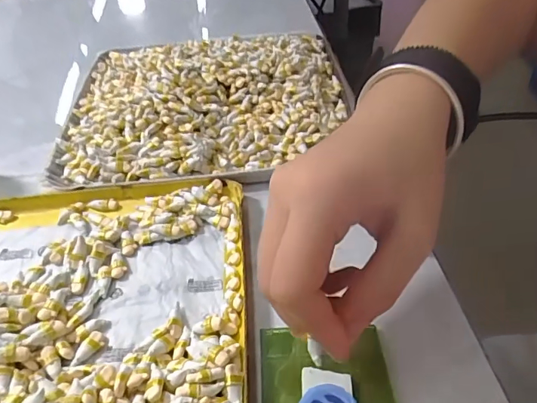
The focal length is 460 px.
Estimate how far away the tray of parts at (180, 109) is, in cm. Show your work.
Endpoints: (65, 121), (354, 102)
Actual span ≈ 25.6 cm
Apparent span = √((354 − 65)² + (121 − 102)²) = 290 px
Depth = focal length × actual span ÷ apparent span = 460 × 25.6 ÷ 290 = 40.6 cm
